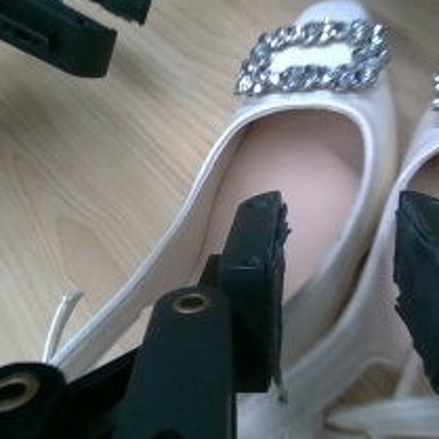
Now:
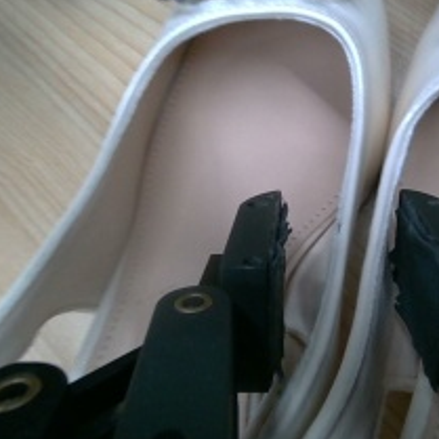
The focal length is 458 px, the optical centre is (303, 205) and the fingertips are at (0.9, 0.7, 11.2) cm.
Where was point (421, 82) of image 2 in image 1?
[419, 155]
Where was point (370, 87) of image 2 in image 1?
[379, 154]
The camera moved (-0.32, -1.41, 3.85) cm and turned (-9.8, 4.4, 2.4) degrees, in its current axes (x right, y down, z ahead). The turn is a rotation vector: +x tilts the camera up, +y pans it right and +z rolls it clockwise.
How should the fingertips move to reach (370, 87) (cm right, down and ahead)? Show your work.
In image 1: (379, 154)
Lens distortion: small
Corrected for the turn = (379, 154) rotated by (9.8, -4.4, -2.4) degrees = (341, 71)
Disparity in x = 341 - 370 = -29 px
Pixels from centre = 341 - 303 = 38 px
Depth = (focal length · move right - pixels from centre · move ahead) / disparity = (458 · (-0.32) - 38 · 3.85) / (-29) = (-146.56 - 146.3) / (-29) = -292.86 / (-29) = 10.1 cm
Right of the camera = (x - centre x) · depth / focal length = (370 - 303) · 10.1 / 458 = 1.5 cm
Down from the camera = (y - centre y) · depth / focal length = (87 - 205) · 10.1 / 458 = -2.6 cm
From the fingertips = (right, down, depth) - fingertips = (1.5, -2.6, 10.1) - (0.9, 0.7, 11.2) = (0.6, -3.3, -1.1) cm
Between the fingers? no
